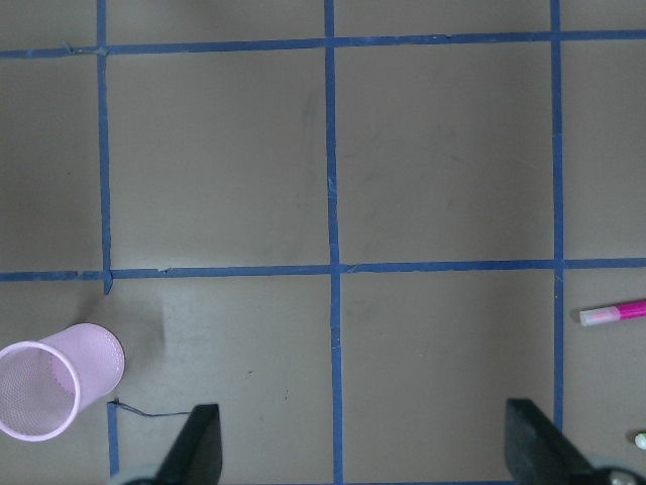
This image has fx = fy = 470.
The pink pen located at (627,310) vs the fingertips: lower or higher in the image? In the image, the pink pen located at (627,310) appears higher than the fingertips.
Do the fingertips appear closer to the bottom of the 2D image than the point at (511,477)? No.
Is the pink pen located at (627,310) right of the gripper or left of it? I'm going with right.
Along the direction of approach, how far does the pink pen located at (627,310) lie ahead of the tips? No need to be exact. Roughly 33cm.
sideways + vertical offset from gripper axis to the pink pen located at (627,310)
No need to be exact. Move 30cm right and 5cm down.
